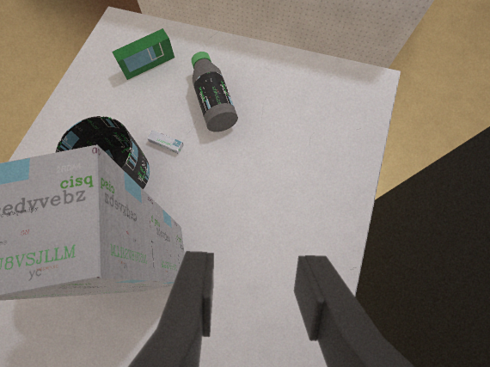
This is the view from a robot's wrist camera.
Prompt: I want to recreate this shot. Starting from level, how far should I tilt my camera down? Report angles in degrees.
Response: 70 degrees

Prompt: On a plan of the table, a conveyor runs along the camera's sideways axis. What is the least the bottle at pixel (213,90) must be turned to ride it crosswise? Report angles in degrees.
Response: 20 degrees

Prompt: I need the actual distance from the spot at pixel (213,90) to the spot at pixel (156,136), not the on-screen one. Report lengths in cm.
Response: 10.6 centimetres

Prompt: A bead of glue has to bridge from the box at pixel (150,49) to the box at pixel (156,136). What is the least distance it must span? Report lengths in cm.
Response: 11.5 centimetres

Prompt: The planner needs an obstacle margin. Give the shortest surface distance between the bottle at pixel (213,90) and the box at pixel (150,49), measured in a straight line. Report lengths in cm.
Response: 4.6 centimetres

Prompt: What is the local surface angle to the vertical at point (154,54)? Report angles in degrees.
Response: 0 degrees

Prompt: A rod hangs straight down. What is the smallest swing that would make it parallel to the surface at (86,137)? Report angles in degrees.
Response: 1 degree

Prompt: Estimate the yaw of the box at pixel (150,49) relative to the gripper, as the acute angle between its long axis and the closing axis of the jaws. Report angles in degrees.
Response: 30 degrees

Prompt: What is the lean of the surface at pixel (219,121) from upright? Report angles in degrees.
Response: 0 degrees

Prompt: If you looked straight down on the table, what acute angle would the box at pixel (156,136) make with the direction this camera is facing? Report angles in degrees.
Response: 68 degrees

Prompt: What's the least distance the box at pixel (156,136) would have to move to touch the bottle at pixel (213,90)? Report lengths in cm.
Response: 4.2 centimetres

